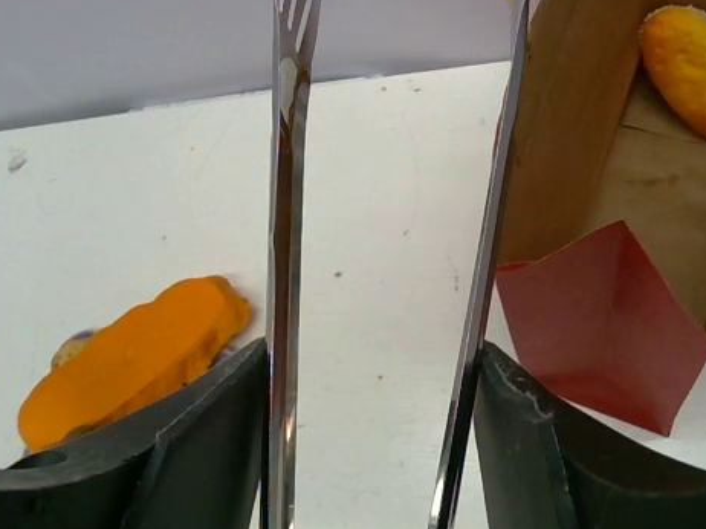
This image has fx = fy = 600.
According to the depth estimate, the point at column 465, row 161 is 22.1 inches from the camera.
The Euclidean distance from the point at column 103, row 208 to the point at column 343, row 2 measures 14.0 inches.
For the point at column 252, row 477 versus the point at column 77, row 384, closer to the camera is the point at column 252, row 477.
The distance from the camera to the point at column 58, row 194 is 28.7 inches.
